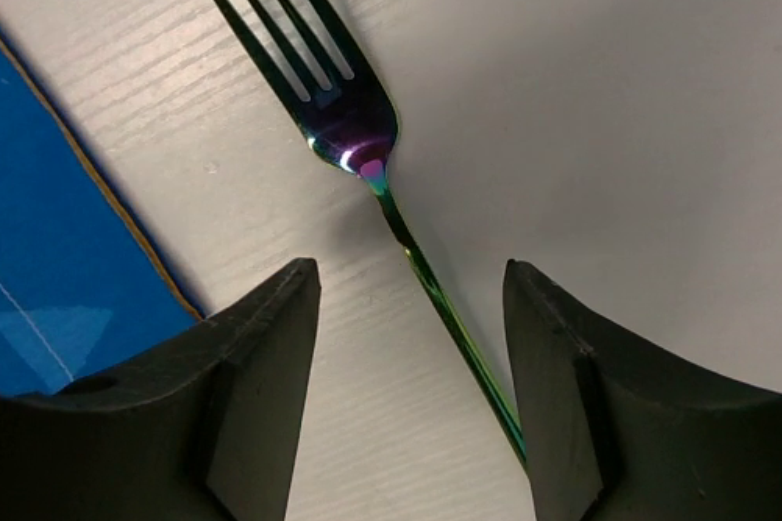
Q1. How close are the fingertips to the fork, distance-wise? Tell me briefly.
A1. Straight-line range from the fingertips to the fork: 4.1 centimetres.

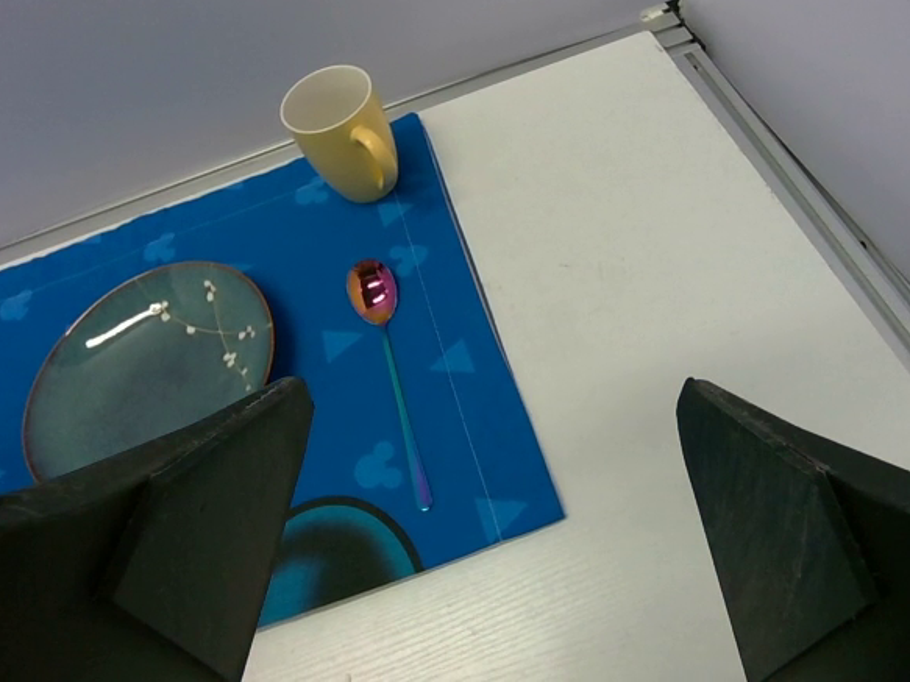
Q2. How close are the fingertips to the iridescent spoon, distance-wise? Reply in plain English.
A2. Straight-line range from the fingertips to the iridescent spoon: 35.7 centimetres.

